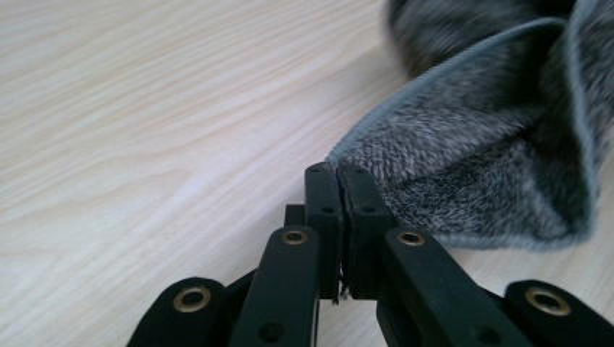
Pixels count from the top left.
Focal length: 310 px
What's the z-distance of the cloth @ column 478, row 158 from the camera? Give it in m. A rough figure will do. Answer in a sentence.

The cloth @ column 478, row 158 lies at roughly 0.10 m from the camera.

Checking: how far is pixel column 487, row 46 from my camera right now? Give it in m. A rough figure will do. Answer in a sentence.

Looking through the camera, pixel column 487, row 46 is about 0.10 m away.

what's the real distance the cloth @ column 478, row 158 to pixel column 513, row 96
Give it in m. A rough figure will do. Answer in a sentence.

The estimated distance from pixel column 513, row 96 to the cloth @ column 478, row 158 is 0.02 m.

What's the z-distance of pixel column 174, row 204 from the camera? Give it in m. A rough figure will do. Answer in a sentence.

Along the camera's viewing axis, pixel column 174, row 204 is 0.14 m out.

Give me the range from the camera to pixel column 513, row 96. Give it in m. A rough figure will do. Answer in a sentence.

The depth of pixel column 513, row 96 is 0.10 m.

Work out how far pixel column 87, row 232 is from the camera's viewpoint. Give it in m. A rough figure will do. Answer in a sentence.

Judging by eye, pixel column 87, row 232 is 0.13 m from the camera.

